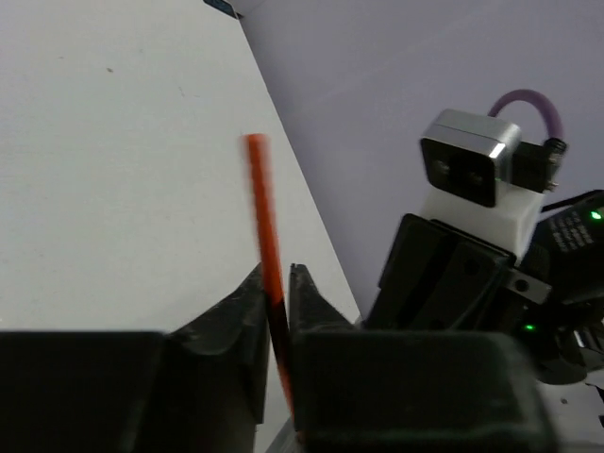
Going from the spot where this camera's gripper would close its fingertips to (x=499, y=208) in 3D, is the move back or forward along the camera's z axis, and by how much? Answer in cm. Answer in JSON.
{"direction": "forward", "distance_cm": 4.2}

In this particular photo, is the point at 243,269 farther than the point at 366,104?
No

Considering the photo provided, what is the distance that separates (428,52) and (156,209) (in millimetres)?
585

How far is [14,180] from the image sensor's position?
11.78 inches

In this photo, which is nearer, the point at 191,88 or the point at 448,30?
the point at 191,88

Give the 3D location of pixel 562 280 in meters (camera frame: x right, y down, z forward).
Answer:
(0.161, 0.031, 0.221)

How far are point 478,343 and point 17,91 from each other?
0.416 m

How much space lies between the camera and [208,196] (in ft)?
1.628

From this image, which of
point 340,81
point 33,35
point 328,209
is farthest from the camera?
point 328,209

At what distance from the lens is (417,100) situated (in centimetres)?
71.8

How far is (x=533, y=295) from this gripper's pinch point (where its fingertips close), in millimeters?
129

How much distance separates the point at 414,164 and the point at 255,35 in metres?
0.457

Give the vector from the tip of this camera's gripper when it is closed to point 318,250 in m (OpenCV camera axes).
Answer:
(0.051, 0.023, 0.567)

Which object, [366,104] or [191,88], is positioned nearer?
[191,88]

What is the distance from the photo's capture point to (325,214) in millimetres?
841

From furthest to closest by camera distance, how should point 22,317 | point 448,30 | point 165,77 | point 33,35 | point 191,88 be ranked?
point 448,30, point 191,88, point 165,77, point 33,35, point 22,317

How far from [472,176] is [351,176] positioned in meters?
0.621

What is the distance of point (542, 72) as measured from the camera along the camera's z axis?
62.7 cm

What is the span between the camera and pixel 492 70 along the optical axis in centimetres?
65.8

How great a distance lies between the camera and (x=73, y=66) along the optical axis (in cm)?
38.3

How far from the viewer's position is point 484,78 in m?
0.665

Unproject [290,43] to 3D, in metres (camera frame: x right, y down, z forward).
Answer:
(-0.010, -0.403, 0.798)

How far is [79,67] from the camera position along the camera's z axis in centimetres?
38.9

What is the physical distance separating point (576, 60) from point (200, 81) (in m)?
0.614

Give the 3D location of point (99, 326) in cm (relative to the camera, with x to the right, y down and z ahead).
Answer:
(-16.9, 8.3, 31.9)

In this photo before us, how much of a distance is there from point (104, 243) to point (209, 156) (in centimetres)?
22.3

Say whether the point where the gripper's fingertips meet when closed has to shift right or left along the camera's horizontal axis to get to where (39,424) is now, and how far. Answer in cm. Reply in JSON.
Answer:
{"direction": "left", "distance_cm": 2.0}
